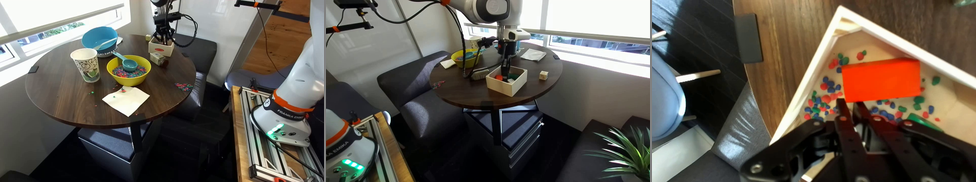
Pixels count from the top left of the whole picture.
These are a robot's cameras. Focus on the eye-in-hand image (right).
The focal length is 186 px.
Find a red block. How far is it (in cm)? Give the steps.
Position in the image: (881, 80)
Edge pixels: (843, 83), (920, 76)
Size in the image = √((920 - 843)² + (83 - 76)²) = 77 px
True size ≈ 5.9 cm
Distance from the camera = focal length × true size / size in the image = 186 × 5.9 / 77 = 14.3 cm
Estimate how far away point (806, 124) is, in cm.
11.9
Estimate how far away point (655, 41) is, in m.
1.500
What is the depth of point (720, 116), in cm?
153.9
